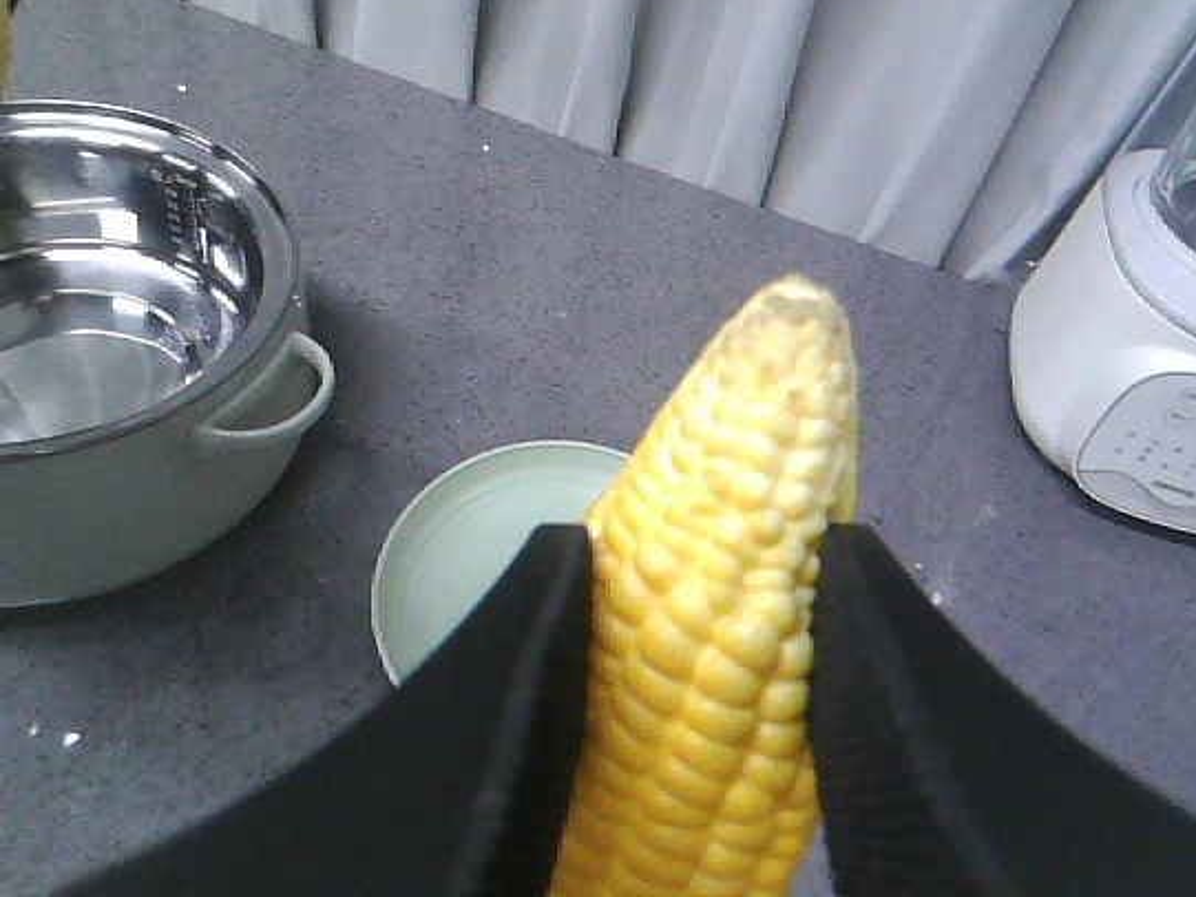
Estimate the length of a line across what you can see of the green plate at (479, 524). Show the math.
Physical size ≈ 15.1 cm
Endpoints: (372, 621), (571, 442)
Apparent size = √((571 - 372)² + (621 - 442)²) = 268 px
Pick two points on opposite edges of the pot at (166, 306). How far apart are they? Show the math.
Physical size ≈ 23.3 cm
Endpoints: (166, 122), (166, 566)
Apparent size = 566 - 122 = 444 px
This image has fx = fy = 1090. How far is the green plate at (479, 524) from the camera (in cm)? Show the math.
Distance = focal length · physical size / apparent size = 1090 · 15.1 / 268 = 61.4 cm
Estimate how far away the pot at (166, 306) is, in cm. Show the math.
Distance = focal length · physical size / apparent size = 1090 · 23.3 / 444 = 57.2 cm
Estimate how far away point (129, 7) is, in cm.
86.5
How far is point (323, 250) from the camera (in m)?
0.73
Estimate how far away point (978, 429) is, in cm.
75.7
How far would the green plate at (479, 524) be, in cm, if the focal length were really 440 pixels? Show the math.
Distance = focal length · physical size / apparent size = 440 · 15.1 / 268 = 24.8 cm
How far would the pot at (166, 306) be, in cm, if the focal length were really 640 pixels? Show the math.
Distance = focal length · physical size / apparent size = 640 · 23.3 / 444 = 33.6 cm
